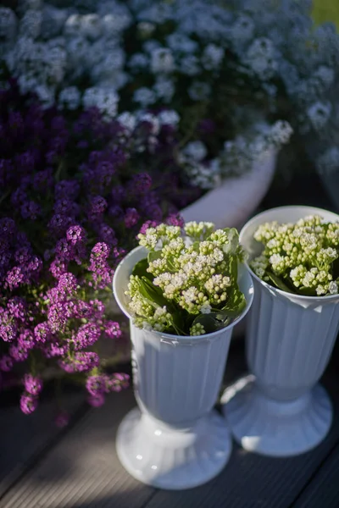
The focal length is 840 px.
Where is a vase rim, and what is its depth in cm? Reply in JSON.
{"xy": [183, 337], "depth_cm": 64.7}
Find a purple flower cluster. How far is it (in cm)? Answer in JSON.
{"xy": [104, 386], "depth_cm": 73.6}
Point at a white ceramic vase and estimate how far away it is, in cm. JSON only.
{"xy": [175, 400], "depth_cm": 71.8}
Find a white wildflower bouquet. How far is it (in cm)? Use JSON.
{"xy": [186, 279], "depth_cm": 63.4}
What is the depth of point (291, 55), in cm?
90.9
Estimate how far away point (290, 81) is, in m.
0.89
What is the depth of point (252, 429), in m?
0.82
